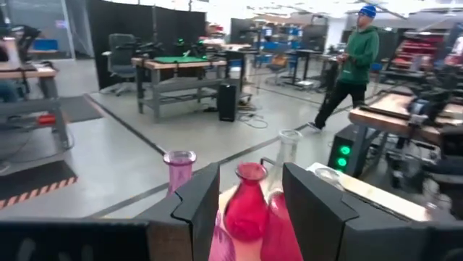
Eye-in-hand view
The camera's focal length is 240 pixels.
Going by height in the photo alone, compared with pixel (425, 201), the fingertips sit higher.
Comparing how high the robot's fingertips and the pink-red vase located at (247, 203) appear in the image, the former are higher.
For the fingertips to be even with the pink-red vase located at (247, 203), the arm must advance 165 millimeters.
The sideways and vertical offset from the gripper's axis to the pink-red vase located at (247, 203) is 8 millimeters right and 140 millimeters down.
